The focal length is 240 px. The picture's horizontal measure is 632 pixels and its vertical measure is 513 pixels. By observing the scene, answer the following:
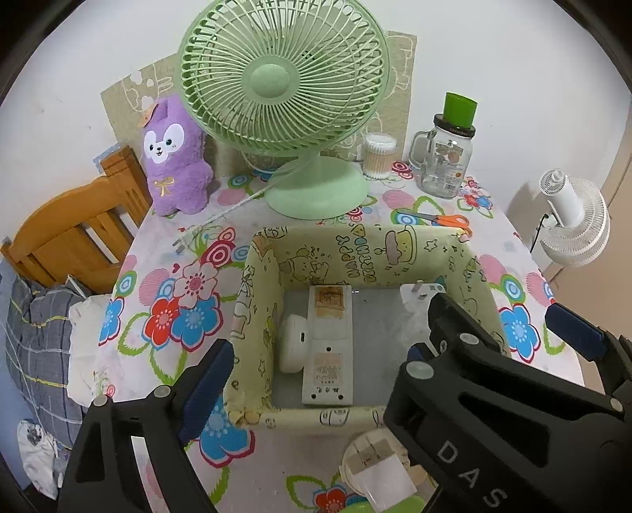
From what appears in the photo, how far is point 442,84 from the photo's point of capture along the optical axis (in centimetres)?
32.0

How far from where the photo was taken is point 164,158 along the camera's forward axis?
303mm

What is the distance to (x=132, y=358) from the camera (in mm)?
232

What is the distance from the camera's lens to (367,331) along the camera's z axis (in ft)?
0.797

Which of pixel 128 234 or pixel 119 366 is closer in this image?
pixel 119 366

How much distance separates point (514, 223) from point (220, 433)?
3.315 feet

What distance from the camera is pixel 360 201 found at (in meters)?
0.370

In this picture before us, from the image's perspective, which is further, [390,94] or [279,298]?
[390,94]

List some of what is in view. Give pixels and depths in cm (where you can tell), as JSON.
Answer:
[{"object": "cotton-swab tub", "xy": [378, 155], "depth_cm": 37.8}, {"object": "yellow-green cartoon-print box", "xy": [367, 252], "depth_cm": 22.3}, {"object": "wooden chair", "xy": [71, 232]}, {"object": "white round puck", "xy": [291, 342], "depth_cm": 19.9}, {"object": "green desk fan", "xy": [312, 193], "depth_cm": 36.0}, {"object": "purple plush", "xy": [173, 158], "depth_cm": 30.7}]

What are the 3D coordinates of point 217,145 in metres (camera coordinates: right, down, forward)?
(-0.198, -0.253, 0.392)

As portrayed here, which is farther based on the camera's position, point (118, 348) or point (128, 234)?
point (128, 234)

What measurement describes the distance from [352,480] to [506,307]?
27.8cm

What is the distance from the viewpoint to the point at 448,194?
369 millimetres

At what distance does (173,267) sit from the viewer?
0.315m

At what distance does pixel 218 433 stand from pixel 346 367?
0.146 metres

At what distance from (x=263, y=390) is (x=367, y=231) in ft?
0.517

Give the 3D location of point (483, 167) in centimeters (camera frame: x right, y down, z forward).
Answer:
(43.4, -28.6, 48.7)

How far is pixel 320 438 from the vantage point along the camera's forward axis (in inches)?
7.47
